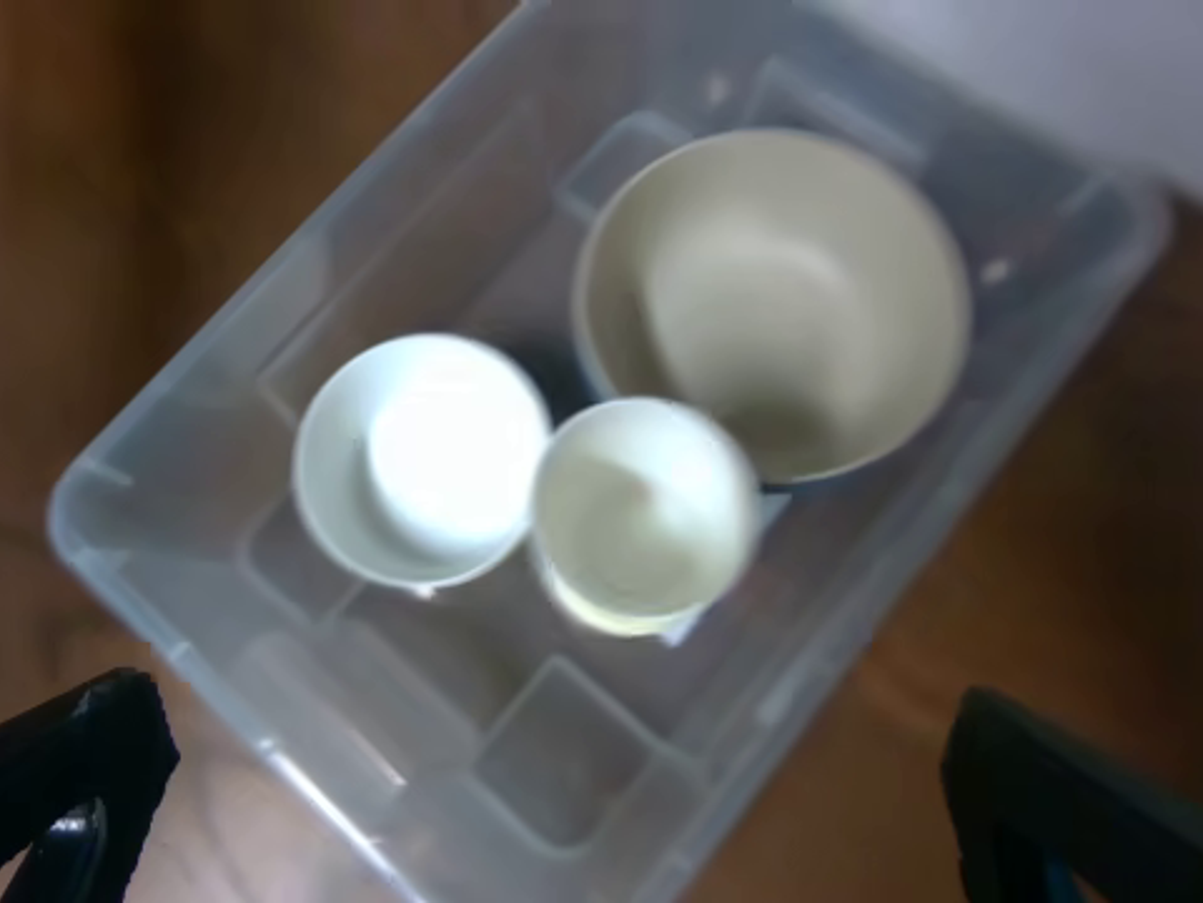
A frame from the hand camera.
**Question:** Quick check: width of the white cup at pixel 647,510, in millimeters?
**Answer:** 78 millimeters

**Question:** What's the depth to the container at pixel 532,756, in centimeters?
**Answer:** 40.5 centimeters

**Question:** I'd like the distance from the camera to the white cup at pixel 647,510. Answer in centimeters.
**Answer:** 29.4 centimeters

